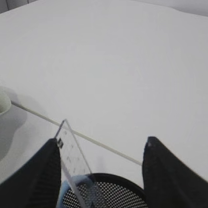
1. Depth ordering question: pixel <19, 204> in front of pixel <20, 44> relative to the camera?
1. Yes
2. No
1
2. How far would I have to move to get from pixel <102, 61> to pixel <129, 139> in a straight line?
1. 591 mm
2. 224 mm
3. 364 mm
2
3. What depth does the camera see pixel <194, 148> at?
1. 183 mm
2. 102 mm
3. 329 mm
3
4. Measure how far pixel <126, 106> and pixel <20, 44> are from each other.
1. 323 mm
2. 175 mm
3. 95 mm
1
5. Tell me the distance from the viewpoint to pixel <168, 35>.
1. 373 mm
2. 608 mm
2
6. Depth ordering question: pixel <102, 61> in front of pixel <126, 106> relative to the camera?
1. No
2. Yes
1
